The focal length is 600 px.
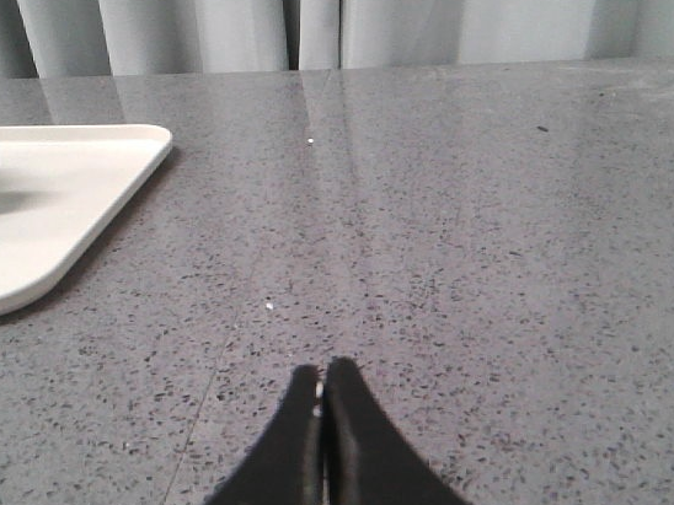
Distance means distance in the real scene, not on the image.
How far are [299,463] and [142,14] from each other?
616mm

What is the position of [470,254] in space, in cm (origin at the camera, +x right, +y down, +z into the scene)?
(6.3, 0.1, 28.9)

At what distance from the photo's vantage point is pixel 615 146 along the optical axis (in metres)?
0.394

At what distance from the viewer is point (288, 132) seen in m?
0.451

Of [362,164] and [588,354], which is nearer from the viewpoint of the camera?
[588,354]

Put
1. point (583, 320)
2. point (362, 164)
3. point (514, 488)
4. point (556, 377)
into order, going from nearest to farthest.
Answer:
point (514, 488) → point (556, 377) → point (583, 320) → point (362, 164)

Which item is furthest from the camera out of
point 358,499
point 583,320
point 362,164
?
point 362,164

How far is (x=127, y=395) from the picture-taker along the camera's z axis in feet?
0.715

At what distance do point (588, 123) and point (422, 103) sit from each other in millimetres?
126

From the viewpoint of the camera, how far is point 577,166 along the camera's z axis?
1.214 feet

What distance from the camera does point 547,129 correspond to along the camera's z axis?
428mm

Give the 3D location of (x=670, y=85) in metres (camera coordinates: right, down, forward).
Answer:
(0.269, -0.135, 0.499)

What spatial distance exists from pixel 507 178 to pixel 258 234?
0.499 ft

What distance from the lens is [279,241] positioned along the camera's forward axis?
30.9 centimetres

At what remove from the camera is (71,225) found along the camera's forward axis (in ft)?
1.085

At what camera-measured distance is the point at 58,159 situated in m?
0.417

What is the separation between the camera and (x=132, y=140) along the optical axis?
0.431m

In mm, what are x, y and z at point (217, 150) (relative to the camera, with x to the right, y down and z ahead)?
(-85, -72, 425)

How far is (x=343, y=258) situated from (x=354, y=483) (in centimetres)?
21.9

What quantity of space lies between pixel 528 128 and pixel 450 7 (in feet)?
0.757

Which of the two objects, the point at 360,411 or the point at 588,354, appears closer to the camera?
the point at 360,411

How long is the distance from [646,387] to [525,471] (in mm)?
59

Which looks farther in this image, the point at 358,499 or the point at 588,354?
the point at 588,354
